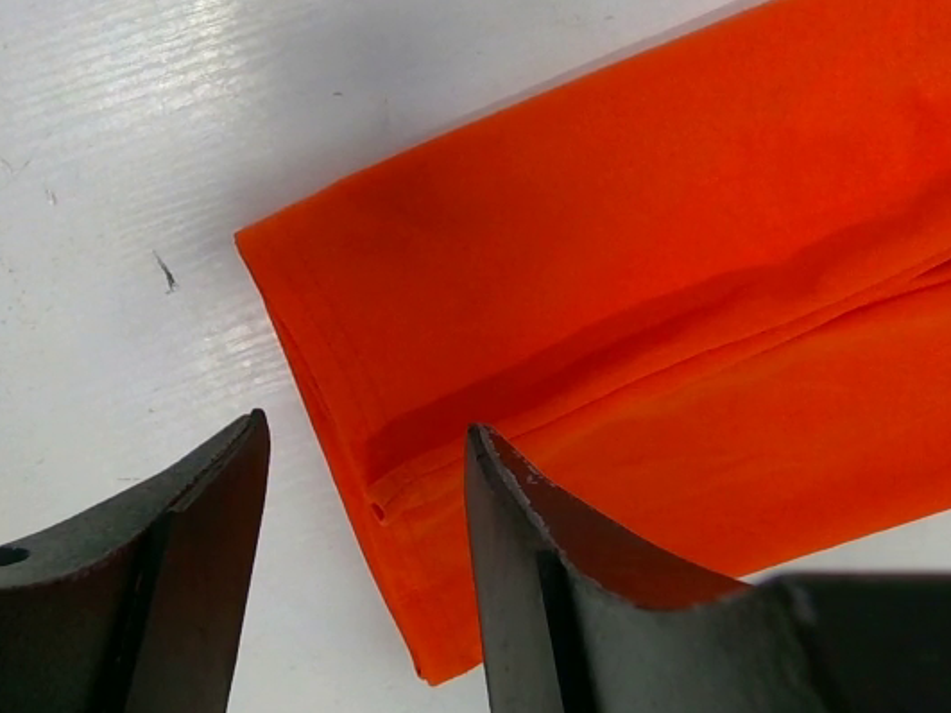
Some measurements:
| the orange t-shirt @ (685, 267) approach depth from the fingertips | 9.3 centimetres. |
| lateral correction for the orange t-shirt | Right. |
